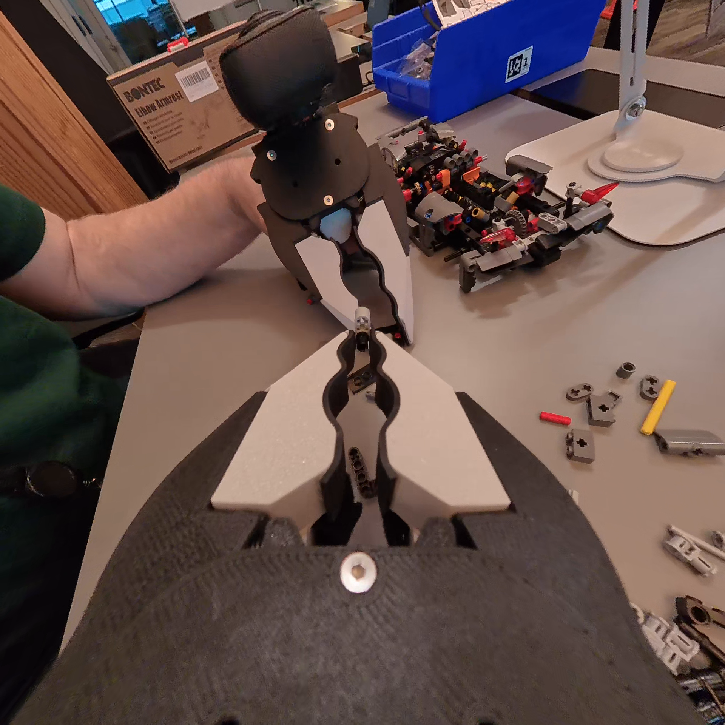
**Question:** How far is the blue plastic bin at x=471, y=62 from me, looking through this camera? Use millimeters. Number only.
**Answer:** 421

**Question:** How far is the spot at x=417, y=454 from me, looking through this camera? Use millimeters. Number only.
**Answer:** 74

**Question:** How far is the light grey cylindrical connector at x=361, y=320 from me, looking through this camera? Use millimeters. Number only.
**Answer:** 147

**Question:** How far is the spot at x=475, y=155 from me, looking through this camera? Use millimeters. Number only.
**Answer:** 282

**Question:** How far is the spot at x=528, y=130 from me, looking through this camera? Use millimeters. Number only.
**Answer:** 394

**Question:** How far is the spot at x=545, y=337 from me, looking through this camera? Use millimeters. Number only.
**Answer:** 217

